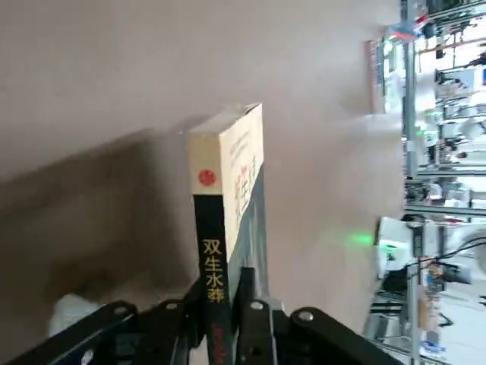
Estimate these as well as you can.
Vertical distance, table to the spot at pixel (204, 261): 0.147 metres
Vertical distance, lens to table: 0.219 metres
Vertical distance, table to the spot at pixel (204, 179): 0.156 metres
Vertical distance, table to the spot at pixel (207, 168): 0.157 metres
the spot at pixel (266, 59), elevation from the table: 0.000 metres
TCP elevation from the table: 0.123 metres
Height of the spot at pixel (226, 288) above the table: 0.152 metres
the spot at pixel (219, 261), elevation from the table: 0.152 metres
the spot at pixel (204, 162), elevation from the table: 0.157 metres
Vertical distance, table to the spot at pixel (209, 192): 0.156 metres
